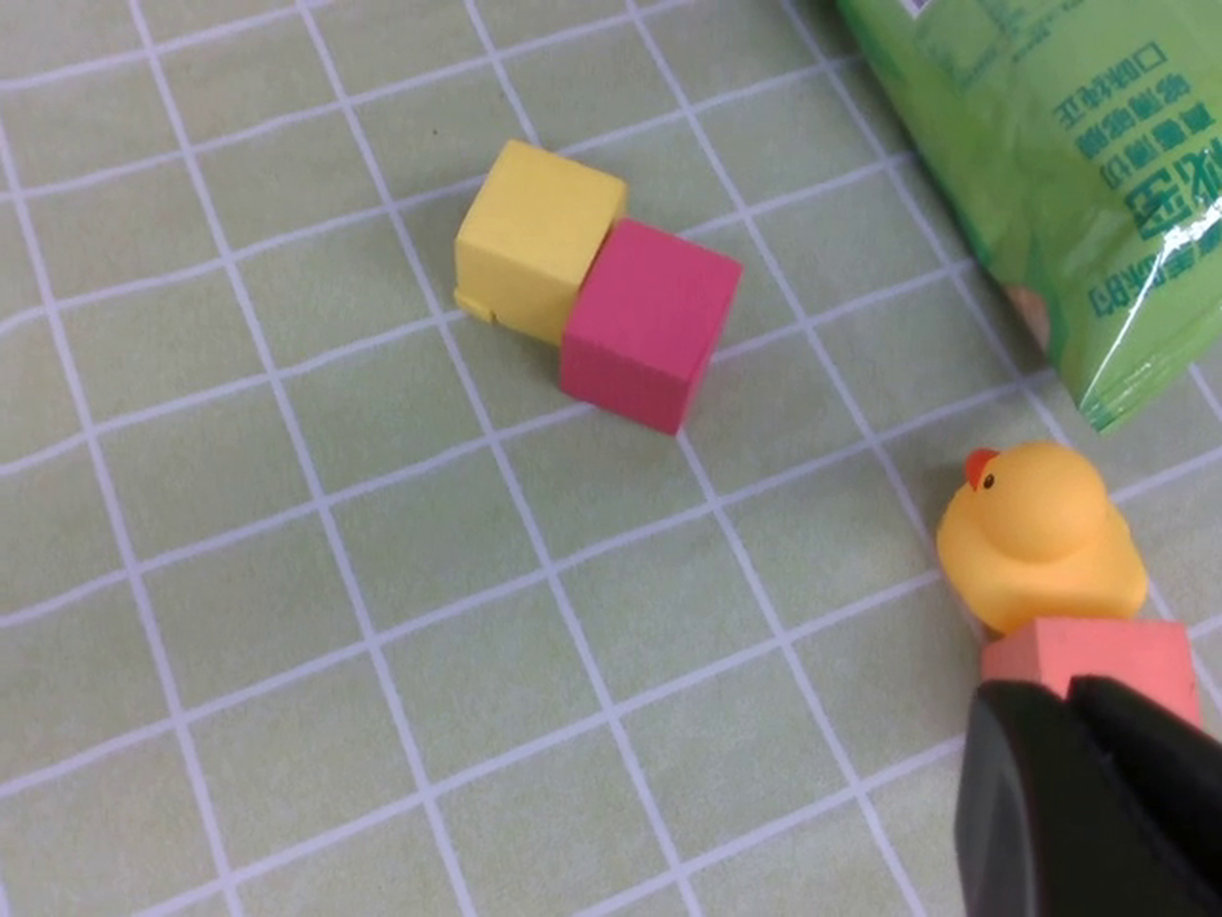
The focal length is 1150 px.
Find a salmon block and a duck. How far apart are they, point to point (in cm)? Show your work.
Salmon block: pixel (1089, 660), depth: about 27.0 cm
Duck: pixel (1041, 535), depth: about 27.9 cm
Offset in the image plane: about 2.9 cm
Depth offset = 27.9 - 27.0 = 0.9 cm
Straight-line distance = sqrt(offset in the image plane^2 + depth offset^2) = sqrt(2.9^2 + 0.9^2) = 3.0 cm
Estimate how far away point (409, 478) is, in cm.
31.7
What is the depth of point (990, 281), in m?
0.351
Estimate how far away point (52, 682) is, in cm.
29.2
